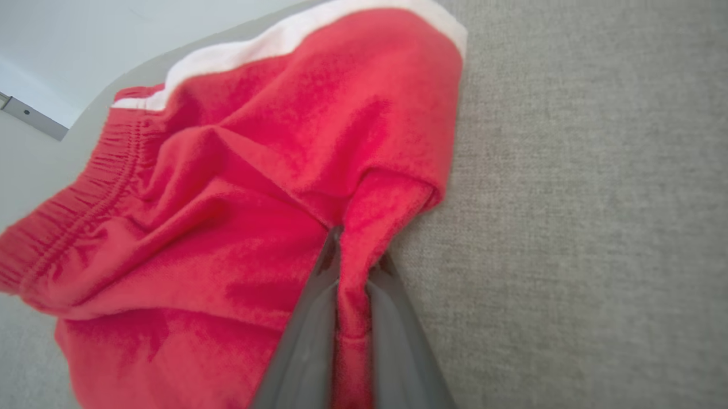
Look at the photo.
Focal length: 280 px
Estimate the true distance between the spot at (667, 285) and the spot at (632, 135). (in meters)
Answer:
I'd say 0.044 meters.
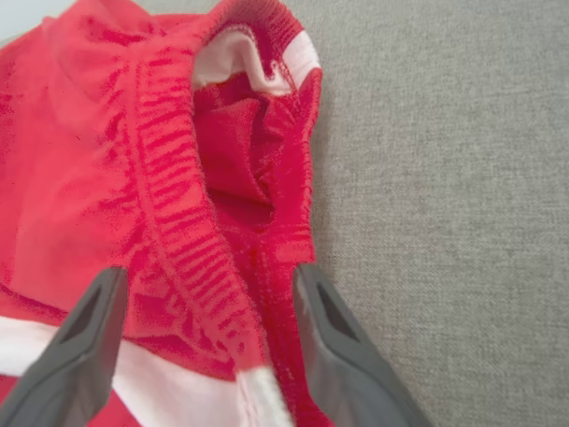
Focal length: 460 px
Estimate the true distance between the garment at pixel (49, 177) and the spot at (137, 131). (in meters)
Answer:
I'd say 0.051 meters.
